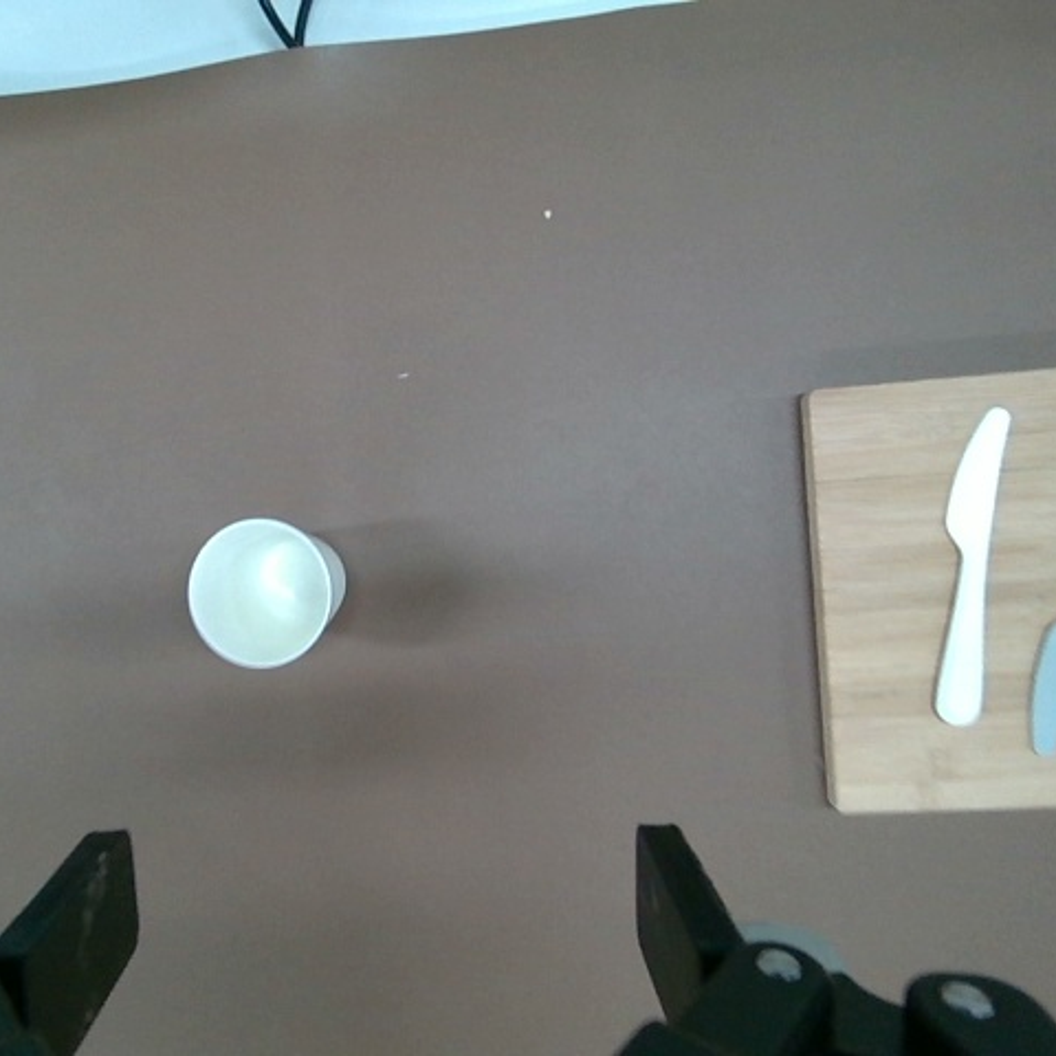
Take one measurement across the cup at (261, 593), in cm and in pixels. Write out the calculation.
Actual size ~ 8.2 cm
Opposite edges: (197, 561), (327, 626)
Size in the image = sqrt((327 - 197)**2 + (626 - 561)**2) = 145 px
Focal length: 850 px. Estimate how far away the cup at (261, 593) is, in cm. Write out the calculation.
Depth = focal length * actual size / size in the image = 850 * 8.2 / 145 = 48.1 cm
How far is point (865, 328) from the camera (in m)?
0.480
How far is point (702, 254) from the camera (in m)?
0.490
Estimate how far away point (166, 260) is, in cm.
52.7
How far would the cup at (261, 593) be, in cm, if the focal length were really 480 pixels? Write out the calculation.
Depth = focal length * actual size / size in the image = 480 * 8.2 / 145 = 27.1 cm
